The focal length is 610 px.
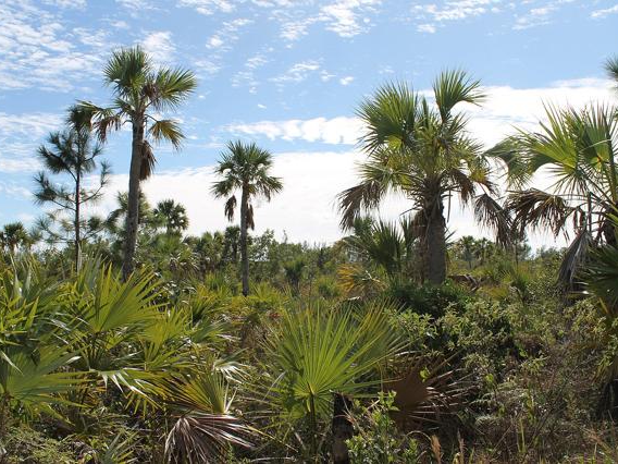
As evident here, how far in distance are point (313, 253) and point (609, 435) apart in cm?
3360

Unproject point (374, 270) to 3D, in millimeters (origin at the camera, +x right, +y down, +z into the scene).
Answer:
(1543, 906, 14225)

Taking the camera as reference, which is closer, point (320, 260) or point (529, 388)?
point (529, 388)

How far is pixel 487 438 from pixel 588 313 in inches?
65.4

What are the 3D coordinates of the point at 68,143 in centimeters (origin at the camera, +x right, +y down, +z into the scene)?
(-964, -355, 2409)

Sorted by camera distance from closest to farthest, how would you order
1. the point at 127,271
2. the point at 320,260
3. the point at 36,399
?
the point at 36,399 → the point at 127,271 → the point at 320,260

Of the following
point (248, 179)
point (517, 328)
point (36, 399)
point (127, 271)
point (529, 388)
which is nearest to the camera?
point (36, 399)

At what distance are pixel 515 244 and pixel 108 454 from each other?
28.3 ft

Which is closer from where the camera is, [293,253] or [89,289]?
[89,289]

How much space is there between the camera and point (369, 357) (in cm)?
539

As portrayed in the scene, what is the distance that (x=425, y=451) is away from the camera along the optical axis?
5386mm

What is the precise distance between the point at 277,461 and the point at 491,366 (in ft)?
7.36

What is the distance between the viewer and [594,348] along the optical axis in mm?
6318

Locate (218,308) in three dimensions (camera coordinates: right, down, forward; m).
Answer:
(-1.37, 1.16, 9.12)

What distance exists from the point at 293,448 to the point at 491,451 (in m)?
1.67

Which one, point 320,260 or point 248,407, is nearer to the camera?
point 248,407

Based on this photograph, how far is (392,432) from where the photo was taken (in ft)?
16.1

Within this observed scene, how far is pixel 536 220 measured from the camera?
8.29m

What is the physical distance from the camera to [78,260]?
5538 millimetres

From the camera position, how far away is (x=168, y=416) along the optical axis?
5308 millimetres

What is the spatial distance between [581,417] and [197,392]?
3.80 metres

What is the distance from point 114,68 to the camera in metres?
16.2

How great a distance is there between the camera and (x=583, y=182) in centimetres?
765
